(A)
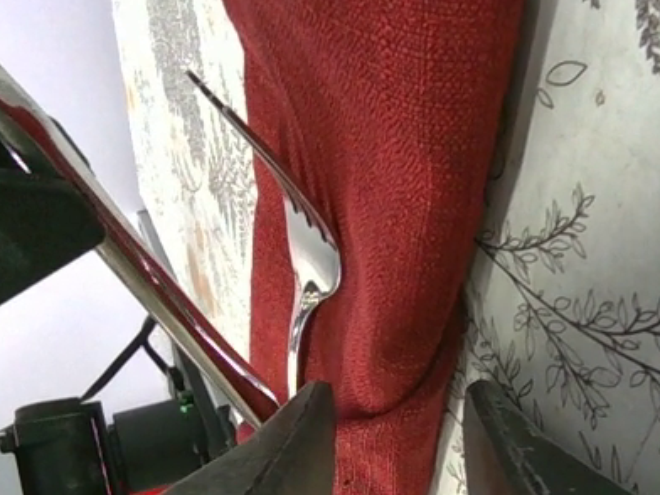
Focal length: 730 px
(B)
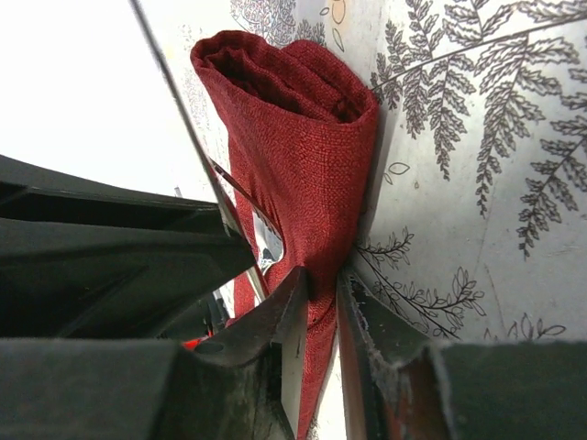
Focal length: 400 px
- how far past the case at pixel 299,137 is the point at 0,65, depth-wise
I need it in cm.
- 47.8 cm
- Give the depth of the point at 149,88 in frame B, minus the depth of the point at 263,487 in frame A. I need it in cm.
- 58.9 cm
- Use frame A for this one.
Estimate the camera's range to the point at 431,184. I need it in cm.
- 12.0 cm
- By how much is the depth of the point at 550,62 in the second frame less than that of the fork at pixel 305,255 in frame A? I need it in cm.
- 13.1 cm
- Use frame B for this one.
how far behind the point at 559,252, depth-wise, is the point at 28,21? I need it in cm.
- 51.2 cm
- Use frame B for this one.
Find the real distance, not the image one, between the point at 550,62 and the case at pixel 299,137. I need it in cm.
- 6.5 cm
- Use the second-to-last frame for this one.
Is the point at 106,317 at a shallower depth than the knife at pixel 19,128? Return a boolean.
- false
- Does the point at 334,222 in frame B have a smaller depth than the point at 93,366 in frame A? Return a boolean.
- true
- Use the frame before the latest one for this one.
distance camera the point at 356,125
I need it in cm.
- 12.8 cm
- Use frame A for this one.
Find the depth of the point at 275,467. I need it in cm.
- 9.5 cm
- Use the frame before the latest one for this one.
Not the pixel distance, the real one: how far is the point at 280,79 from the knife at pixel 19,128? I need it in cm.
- 6.3 cm
